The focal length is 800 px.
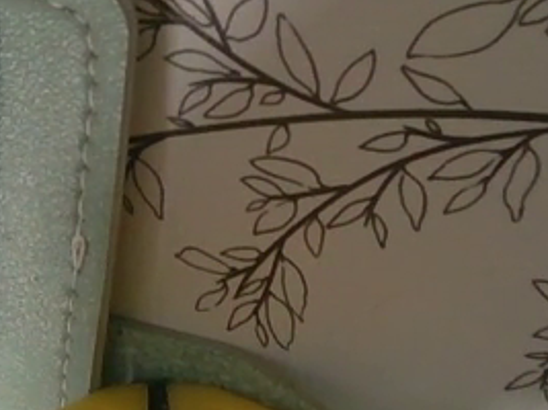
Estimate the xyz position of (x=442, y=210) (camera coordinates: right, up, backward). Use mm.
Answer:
(15, 0, -77)

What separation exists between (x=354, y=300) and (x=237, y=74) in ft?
0.09

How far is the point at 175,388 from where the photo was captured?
0.291 feet

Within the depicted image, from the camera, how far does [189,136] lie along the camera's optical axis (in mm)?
77

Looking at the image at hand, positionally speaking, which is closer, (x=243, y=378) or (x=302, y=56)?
(x=302, y=56)

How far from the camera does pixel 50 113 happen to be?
0.07 meters

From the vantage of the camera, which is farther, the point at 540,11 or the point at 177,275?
the point at 177,275

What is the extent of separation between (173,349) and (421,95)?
0.04 m

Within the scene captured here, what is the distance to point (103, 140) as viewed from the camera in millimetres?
76

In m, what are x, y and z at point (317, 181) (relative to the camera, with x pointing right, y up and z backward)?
(0.004, 0.002, -0.078)

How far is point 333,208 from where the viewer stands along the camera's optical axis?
7.9cm

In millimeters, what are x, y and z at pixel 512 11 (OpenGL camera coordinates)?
(19, 16, -67)

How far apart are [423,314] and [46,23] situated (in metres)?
0.05

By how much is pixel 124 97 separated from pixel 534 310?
0.04m

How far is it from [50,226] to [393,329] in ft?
0.12

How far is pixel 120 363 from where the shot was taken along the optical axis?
3.66 inches

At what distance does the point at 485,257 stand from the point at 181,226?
0.03 m

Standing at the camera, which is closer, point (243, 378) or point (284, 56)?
point (284, 56)

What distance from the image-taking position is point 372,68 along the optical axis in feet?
0.23

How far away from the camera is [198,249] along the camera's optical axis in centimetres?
8.4

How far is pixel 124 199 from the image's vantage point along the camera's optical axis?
0.08 m
